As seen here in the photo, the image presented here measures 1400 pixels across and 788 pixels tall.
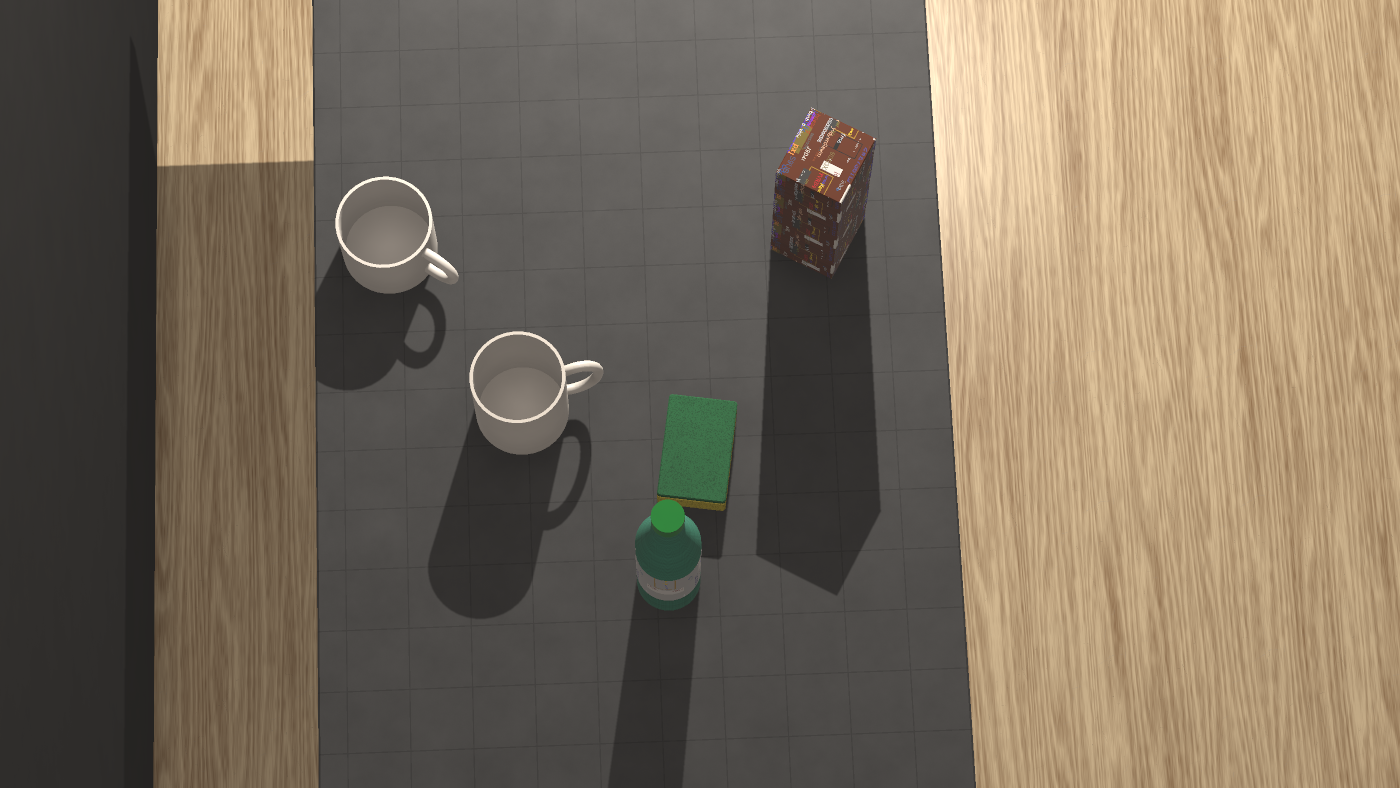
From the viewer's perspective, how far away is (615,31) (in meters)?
3.412

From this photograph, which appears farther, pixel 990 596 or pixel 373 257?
pixel 990 596

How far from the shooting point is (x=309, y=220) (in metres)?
4.041

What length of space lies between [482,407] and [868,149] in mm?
427

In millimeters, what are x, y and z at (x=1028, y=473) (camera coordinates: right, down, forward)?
(376, 91, 3956)

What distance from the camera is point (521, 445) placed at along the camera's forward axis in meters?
3.255

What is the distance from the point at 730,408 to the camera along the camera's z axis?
326.4 centimetres

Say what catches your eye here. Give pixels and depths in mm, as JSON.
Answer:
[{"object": "bottle", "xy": [668, 557], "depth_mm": 3086}, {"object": "mug", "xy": [524, 391], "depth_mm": 3298}]

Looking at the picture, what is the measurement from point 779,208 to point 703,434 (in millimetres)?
225

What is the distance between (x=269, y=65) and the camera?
161.35 inches

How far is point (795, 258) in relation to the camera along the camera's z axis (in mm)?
3334

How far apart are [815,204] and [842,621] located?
0.394 metres

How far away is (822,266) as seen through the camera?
130.56 inches

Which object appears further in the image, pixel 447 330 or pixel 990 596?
pixel 990 596

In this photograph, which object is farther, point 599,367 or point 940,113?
point 940,113

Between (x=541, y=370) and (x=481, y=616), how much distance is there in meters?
0.246

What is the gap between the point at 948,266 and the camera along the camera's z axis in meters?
4.029

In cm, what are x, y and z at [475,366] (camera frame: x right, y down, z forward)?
(-20.8, -2.6, 320.6)
